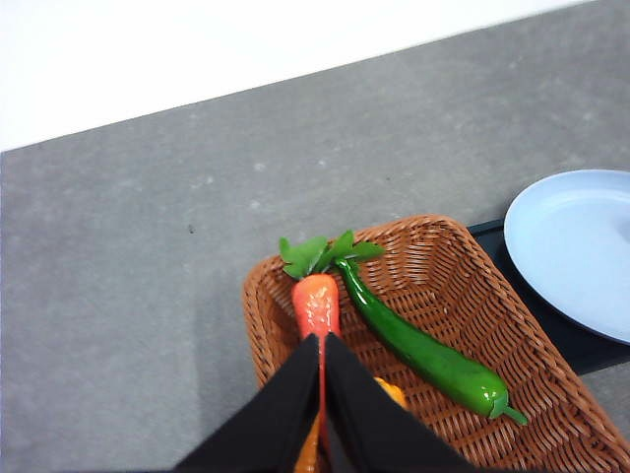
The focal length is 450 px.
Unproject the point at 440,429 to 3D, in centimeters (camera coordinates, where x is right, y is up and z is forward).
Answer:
(8.1, -13.8, 32.1)

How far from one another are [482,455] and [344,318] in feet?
0.480

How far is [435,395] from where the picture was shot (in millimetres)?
339

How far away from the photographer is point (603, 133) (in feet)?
1.774

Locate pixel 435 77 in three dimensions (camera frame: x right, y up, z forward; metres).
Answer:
(0.163, 0.239, 0.676)

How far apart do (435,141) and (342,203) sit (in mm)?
158

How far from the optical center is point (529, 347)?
1.015 feet

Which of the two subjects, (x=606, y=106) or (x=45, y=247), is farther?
(x=606, y=106)

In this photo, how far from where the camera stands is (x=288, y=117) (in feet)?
2.144

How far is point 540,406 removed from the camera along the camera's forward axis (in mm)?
296

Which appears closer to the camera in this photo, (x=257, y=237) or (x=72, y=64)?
(x=257, y=237)

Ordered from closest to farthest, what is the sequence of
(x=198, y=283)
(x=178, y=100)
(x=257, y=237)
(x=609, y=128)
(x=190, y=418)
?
1. (x=190, y=418)
2. (x=198, y=283)
3. (x=257, y=237)
4. (x=609, y=128)
5. (x=178, y=100)

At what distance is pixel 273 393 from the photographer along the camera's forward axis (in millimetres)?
90

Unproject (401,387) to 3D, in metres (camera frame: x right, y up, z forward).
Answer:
(0.057, -0.117, 0.347)

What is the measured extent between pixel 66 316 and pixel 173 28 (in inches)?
16.38

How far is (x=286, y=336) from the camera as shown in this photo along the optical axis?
369 mm

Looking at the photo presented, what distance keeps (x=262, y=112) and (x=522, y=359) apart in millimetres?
505

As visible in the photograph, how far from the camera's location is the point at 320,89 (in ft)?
2.282

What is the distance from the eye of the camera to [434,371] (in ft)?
1.068

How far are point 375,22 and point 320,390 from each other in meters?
0.710

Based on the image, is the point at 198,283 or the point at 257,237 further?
the point at 257,237

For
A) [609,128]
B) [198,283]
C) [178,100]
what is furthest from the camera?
[178,100]

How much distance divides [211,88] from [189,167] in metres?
0.175
